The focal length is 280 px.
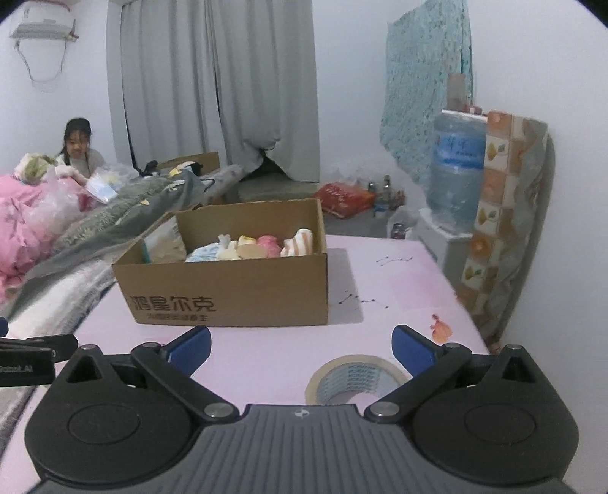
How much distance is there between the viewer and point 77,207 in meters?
0.628

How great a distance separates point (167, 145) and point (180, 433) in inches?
127.57

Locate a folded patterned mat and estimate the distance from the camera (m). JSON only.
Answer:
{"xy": [509, 227], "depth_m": 0.661}

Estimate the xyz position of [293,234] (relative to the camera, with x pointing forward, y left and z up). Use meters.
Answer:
(0.541, 0.019, 0.049)

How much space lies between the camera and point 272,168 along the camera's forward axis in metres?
3.116

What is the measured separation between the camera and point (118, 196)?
27.09 inches

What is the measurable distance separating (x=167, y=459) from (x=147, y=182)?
0.980 m

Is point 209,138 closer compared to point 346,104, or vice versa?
point 346,104

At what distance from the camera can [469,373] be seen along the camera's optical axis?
7.4 cm

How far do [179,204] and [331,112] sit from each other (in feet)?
6.214

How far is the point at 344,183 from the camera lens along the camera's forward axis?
7.332 ft

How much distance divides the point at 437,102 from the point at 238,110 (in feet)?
6.852

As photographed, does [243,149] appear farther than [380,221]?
Yes

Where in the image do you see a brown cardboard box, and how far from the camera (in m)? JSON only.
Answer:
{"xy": [227, 288], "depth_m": 0.357}

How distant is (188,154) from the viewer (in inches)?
105.86

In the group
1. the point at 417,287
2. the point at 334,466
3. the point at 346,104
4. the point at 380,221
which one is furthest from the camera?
the point at 346,104

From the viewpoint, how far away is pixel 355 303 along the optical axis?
43.2 centimetres

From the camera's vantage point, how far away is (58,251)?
546mm

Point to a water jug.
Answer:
(456, 175)

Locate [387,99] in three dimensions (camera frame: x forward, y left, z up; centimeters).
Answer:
(198.9, -68.2, 130.3)
